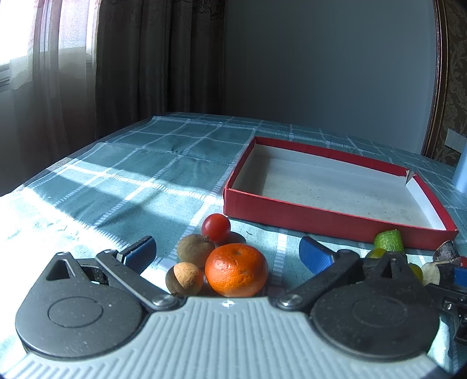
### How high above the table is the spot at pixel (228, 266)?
2.9 centimeters

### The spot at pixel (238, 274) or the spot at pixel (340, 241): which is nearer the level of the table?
The spot at pixel (340, 241)

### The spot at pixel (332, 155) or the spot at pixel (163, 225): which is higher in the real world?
The spot at pixel (332, 155)

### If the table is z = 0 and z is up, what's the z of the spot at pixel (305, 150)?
2.5 centimeters

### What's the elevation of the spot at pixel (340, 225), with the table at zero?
1.9 centimeters

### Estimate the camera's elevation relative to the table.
14.2 centimeters

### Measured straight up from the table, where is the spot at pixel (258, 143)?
2.4 centimeters

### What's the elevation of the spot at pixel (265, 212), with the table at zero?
1.7 centimeters

